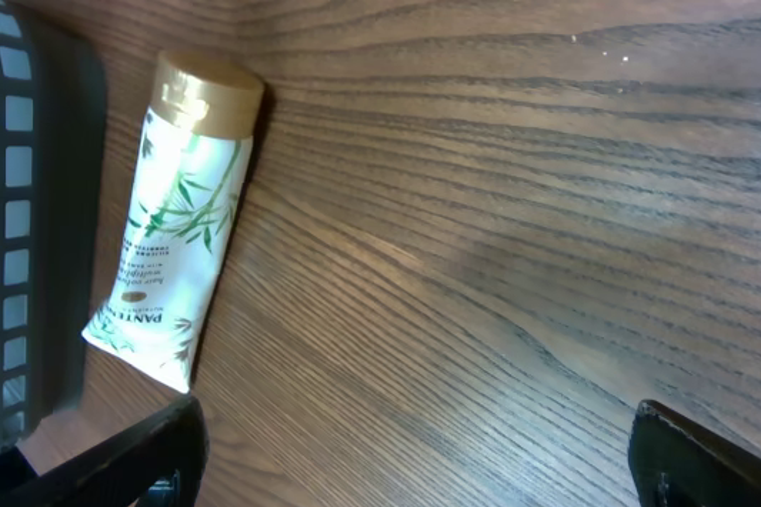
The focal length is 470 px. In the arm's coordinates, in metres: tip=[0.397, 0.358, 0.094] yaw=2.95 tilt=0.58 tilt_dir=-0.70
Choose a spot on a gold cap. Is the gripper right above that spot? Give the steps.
Gold cap: at (209, 92)
Where the gripper would land: (544, 310)
Gap right in the picture ≈ -0.144 m
Gap up in the picture ≈ 0.088 m
Picture right, in the arm's axes = (cos(yaw), sin(yaw)) = (cos(2.95), sin(2.95)) = (-0.982, 0.190)
Picture up, in the arm's axes = (-sin(yaw), cos(yaw)) = (-0.190, -0.982)
Move = gap right × picture right + gap up × picture up = -0.144 × (-0.982, 0.190) + 0.088 × (-0.190, -0.982) = (0.125, -0.114) m
New position = tip + move = (0.397, 0.358) + (0.125, -0.114) = (0.522, 0.244) m
Length of the move = √(0.125² + (-0.114)²) = 0.169 m
Lined up (within 0.02 m)? 0.169 ≥ 0.02, so no
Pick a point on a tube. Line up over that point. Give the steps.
Tube: at (144, 323)
Where the gripper would land: (544, 310)
Gap right in the picture ≈ -0.219 m
Gap up in the picture ≈ -0.032 m
Picture right, in the arm's axes = (cos(yaw), sin(yaw)) = (cos(2.95), sin(2.95)) = (-0.982, 0.190)
Picture up, in the arm's axes = (-sin(yaw), cos(yaw)) = (-0.190, -0.982)
Move = gap right × picture right + gap up × picture up = -0.219 × (-0.982, 0.190) + (-0.032) × (-0.190, -0.982) = (0.221, -0.010) m
New position = tip + move = (0.397, 0.358) + (0.221, -0.010) = (0.618, 0.348) m
Length of the move = √(0.221² + (-0.010)²) = 0.221 m
Already lined up (within 0.02 m)? 0.221 ≥ 0.02, so no
